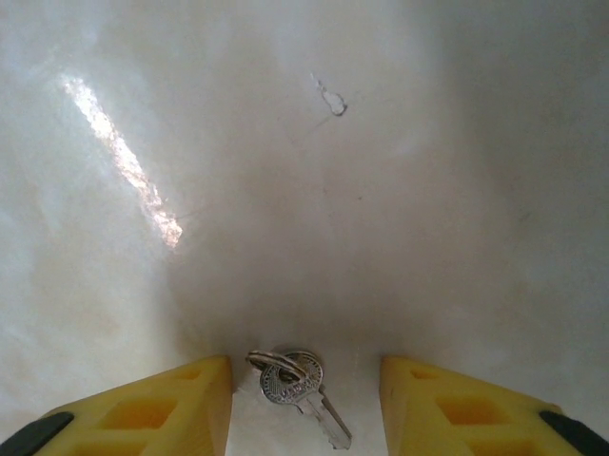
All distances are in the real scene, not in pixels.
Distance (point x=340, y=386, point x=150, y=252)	5.7 cm
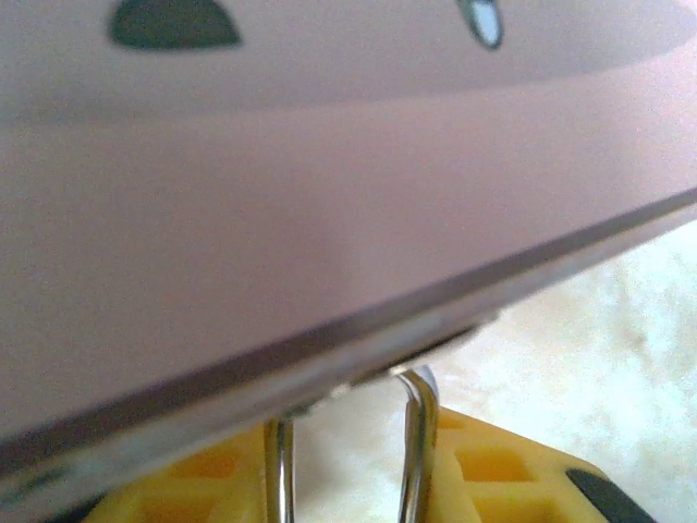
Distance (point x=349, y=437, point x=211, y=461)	5.4 cm
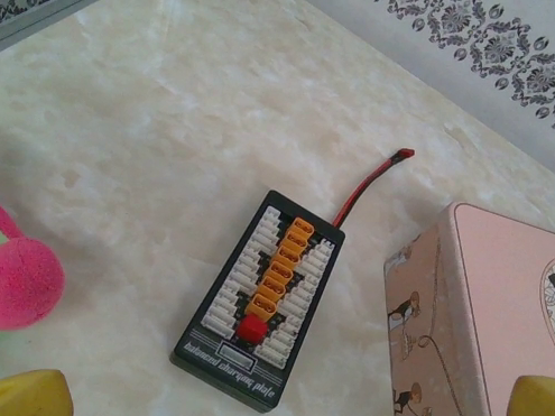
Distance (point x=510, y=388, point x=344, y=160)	23.7 cm
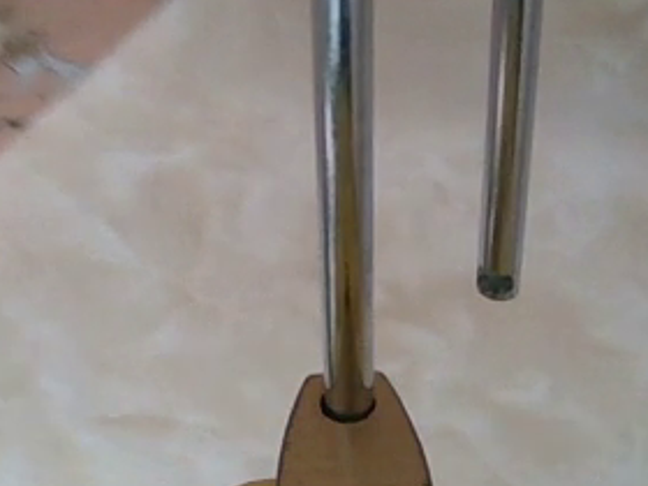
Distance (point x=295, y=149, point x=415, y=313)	4.8 cm
